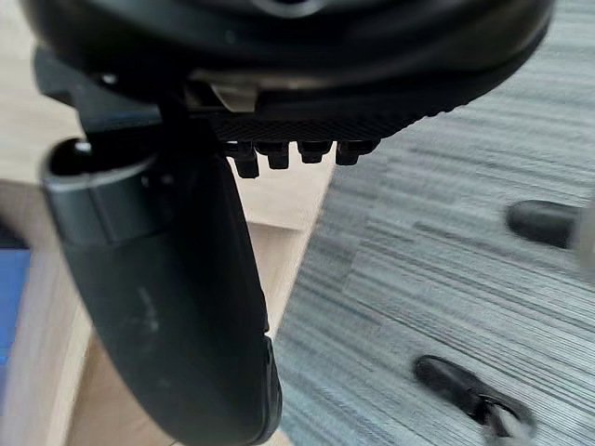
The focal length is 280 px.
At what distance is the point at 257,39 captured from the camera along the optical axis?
4.2 centimetres

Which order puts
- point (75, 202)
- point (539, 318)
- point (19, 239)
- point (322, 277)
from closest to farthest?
point (75, 202), point (19, 239), point (539, 318), point (322, 277)

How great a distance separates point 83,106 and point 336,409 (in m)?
0.714

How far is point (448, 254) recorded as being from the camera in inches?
21.21

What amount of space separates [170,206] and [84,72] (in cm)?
2.4

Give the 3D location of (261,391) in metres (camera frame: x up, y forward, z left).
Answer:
(-0.045, 0.077, 0.011)

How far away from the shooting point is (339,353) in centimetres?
61.9

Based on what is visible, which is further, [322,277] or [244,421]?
[322,277]

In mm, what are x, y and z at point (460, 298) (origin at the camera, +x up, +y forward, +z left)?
(-135, 524, -295)

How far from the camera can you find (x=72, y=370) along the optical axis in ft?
1.003

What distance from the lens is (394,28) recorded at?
0.042m

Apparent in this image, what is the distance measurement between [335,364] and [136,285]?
2.136 feet

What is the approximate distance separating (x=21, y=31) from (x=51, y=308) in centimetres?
26.2

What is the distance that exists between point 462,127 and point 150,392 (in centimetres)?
63.4

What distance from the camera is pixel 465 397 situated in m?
0.489

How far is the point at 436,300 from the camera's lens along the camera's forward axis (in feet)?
1.778

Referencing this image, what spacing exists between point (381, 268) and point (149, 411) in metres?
0.568

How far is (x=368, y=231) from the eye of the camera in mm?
611

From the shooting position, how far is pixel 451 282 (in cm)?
53.3

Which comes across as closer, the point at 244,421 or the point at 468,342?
the point at 244,421

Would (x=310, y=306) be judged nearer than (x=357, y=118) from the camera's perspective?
No

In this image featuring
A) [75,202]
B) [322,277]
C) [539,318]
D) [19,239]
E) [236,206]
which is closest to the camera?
[75,202]

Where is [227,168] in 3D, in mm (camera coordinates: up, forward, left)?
(13, 64, 17)
